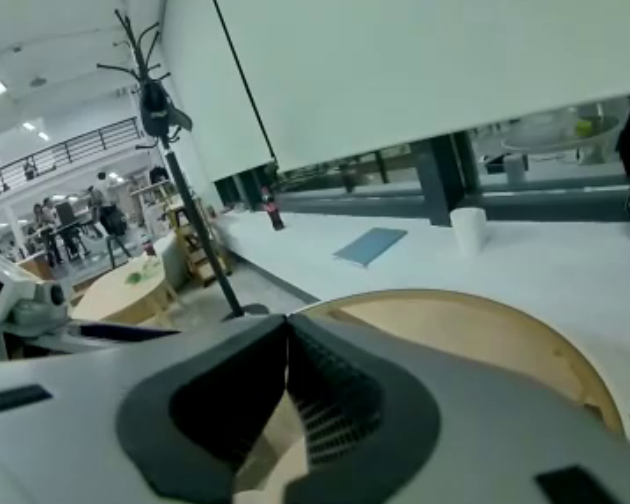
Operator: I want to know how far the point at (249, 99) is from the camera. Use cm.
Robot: 125.1 centimeters
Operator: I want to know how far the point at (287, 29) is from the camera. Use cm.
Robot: 76.8 centimeters
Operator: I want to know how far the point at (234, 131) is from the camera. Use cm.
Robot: 159.4 centimeters
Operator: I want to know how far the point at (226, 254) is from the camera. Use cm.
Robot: 247.5 centimeters
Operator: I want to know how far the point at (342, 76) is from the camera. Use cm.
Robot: 72.9 centimeters
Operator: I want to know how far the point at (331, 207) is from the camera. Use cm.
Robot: 135.0 centimeters
